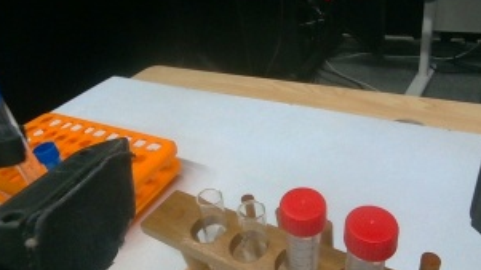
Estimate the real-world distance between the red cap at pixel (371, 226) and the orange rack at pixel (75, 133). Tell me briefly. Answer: Roughly 15.4 inches in a straight line.
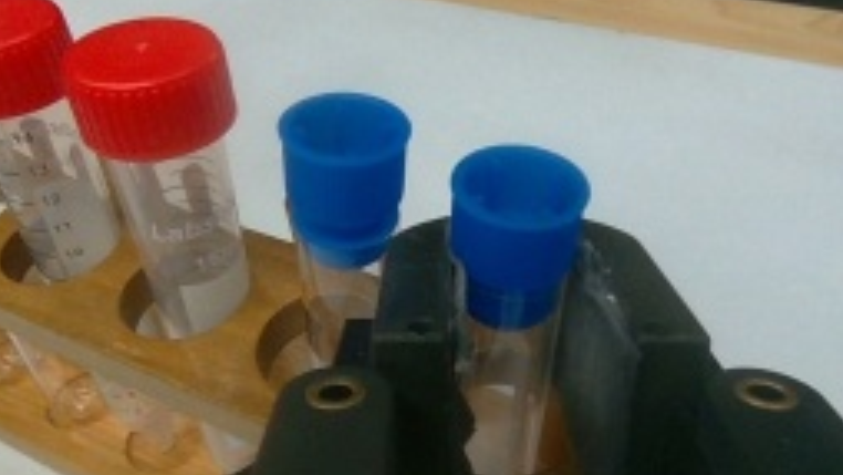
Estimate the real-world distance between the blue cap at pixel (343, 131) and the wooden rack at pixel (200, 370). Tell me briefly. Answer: Roughly 2.1 inches in a straight line.
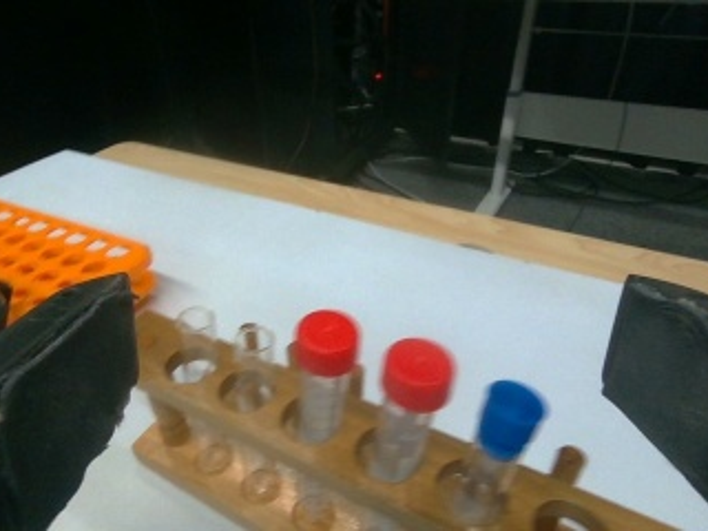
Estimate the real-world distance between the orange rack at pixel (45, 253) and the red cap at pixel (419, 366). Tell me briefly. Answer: Roughly 12.7 inches in a straight line.
